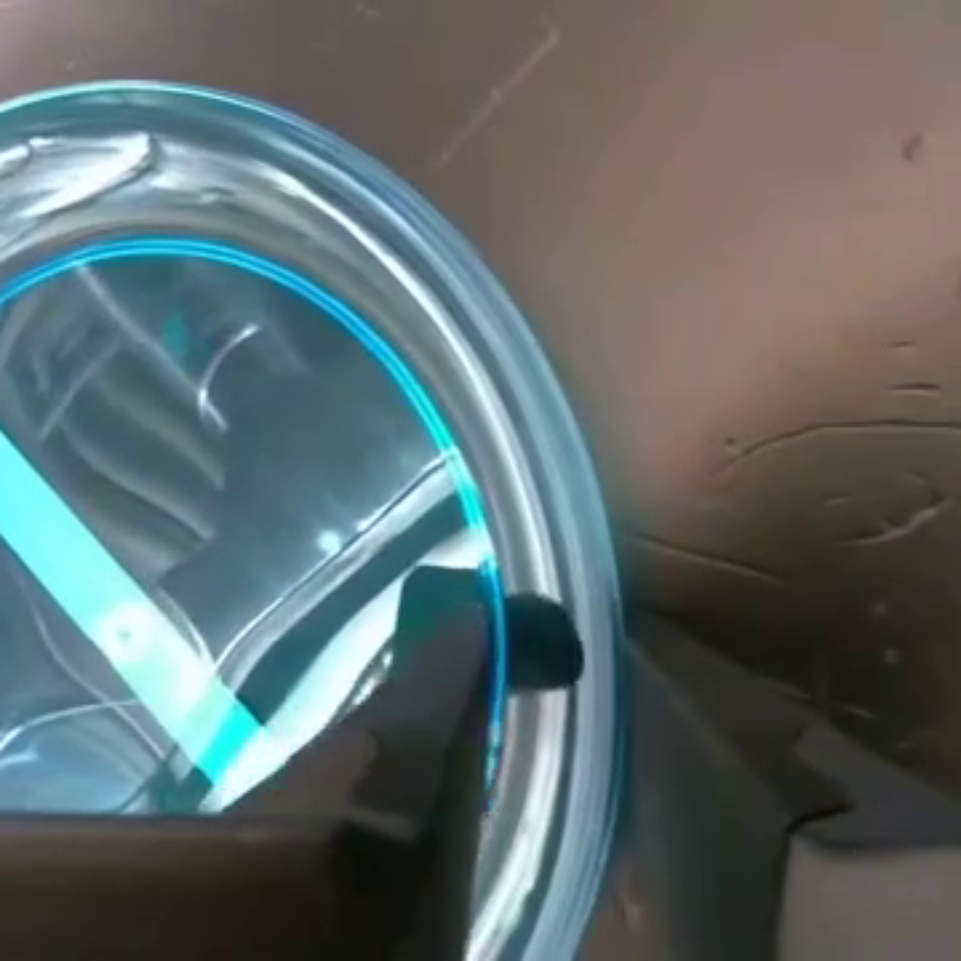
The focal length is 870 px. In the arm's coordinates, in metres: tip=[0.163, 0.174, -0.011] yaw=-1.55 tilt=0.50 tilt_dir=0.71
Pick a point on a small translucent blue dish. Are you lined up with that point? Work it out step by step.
Small translucent blue dish: at (137, 535)
Where the gripper would land: (544, 639)
Gap right in the image ≈ -0.062 m
Gap up in the image ≈ 0.012 m
Image right, in the arm's axes = (cos(yaw), sin(yaw)) = (cos(-1.55), sin(-1.55)) = (0.021, -1.000)
Image up, in the arm's axes = (-sin(yaw), cos(yaw)) = (1.000, 0.021)
Move = gap right · image right + gap up · image up = -0.062 · (0.021, -1.000) + 0.012 · (1.000, 0.021) = (0.011, 0.062) m
Goal = tip + move = (0.163, 0.174) + (0.011, 0.062) = (0.174, 0.236) m
Length of the move = √(0.011² + 0.062²) = 0.063 m
Lined up (within 0.02 m)? 0.063 ≥ 0.02, so no
